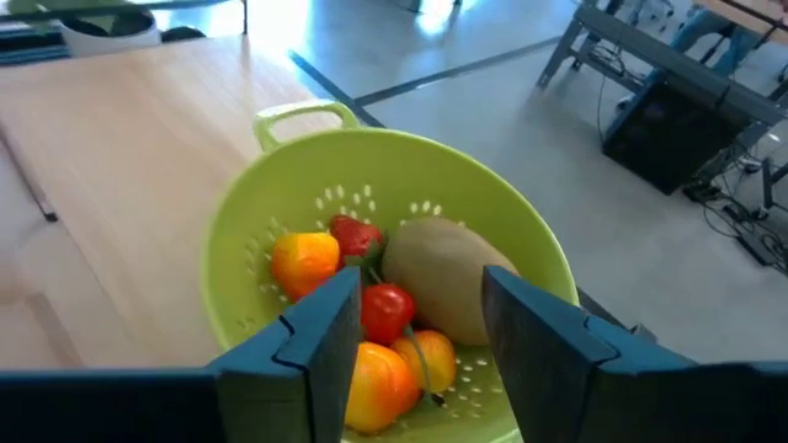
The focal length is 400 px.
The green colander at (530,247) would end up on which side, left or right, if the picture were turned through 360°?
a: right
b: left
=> a
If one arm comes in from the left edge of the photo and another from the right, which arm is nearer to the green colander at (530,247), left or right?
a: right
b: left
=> a
